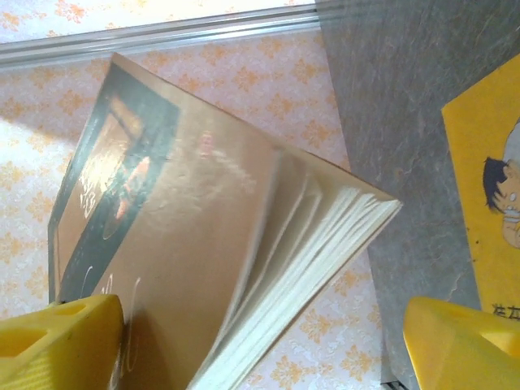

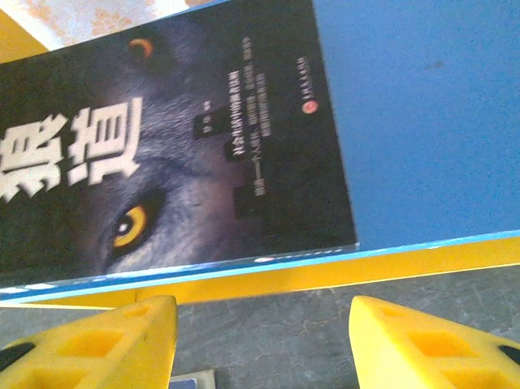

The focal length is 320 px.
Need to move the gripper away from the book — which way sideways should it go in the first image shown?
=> left
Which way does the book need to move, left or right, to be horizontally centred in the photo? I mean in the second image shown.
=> right
